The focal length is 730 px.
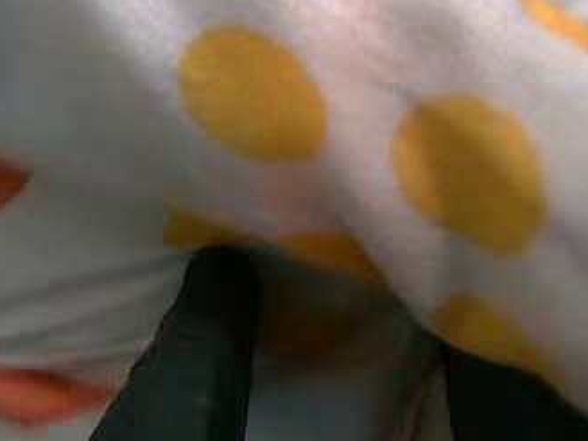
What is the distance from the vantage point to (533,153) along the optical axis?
0.179ft

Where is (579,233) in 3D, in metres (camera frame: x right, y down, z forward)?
(0.021, 0.001, 0.055)

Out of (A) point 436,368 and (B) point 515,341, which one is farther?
(A) point 436,368

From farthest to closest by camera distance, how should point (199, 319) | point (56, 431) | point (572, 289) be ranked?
1. point (56, 431)
2. point (199, 319)
3. point (572, 289)

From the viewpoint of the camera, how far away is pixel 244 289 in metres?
0.090

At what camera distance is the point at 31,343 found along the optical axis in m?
0.100

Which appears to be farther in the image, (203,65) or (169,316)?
(169,316)

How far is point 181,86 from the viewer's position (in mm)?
58

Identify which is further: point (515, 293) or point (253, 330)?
point (253, 330)

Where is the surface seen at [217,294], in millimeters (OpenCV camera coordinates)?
(-9, 9, 86)

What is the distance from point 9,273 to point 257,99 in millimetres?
52

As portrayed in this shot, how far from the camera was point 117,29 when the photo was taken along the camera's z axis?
0.187 ft

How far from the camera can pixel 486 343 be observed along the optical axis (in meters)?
0.063

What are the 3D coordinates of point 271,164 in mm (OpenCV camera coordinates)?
(-2, -5, 60)

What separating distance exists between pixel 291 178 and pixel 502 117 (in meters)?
0.017

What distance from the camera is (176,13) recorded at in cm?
5.7

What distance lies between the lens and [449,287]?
6.1 centimetres

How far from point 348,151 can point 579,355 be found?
0.024m

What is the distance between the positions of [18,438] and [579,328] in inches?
3.15

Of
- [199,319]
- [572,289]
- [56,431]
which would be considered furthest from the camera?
[56,431]

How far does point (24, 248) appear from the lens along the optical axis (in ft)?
0.299

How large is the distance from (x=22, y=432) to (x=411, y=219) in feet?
0.238

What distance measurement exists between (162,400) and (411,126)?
0.113 ft
